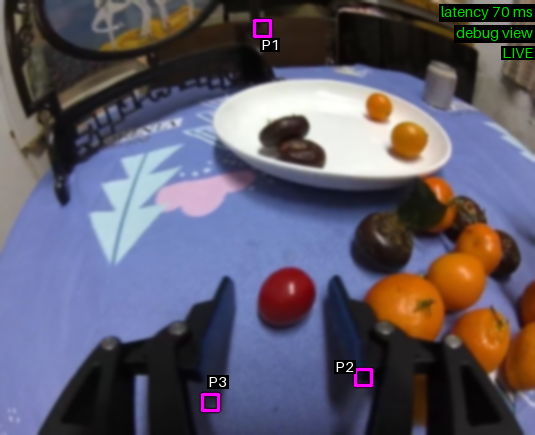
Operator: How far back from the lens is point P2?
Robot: Roughly 60 millimeters
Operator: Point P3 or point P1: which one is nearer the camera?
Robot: Point P3
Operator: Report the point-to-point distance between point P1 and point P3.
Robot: Roughly 1182 millimeters
